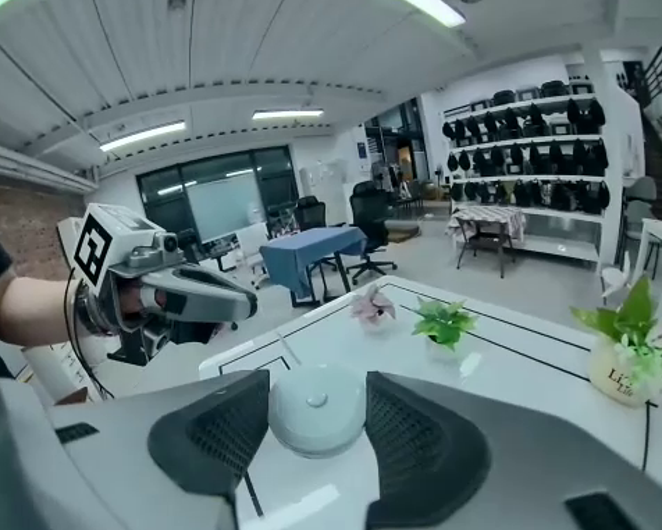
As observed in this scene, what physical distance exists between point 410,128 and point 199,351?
23.497 feet

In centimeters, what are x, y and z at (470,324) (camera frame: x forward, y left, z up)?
(28.6, -21.6, -9.1)

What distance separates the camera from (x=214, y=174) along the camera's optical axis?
4171 mm

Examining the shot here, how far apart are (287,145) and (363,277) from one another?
13.548 feet

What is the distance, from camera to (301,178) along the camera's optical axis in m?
4.906

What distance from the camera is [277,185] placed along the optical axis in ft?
16.263

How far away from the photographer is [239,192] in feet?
14.866

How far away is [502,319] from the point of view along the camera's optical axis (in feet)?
1.197

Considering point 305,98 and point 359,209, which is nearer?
point 359,209

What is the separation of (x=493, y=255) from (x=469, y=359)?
296.0cm

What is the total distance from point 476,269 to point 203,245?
5037mm

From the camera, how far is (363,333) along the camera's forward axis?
43.8 cm

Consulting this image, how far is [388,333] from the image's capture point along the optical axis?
1.374 ft

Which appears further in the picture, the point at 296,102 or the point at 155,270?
the point at 296,102

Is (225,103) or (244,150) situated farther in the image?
(244,150)

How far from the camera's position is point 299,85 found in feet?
8.710

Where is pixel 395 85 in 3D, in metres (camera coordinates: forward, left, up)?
(3.089, -1.210, 3.261)

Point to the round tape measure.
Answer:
[317,415]
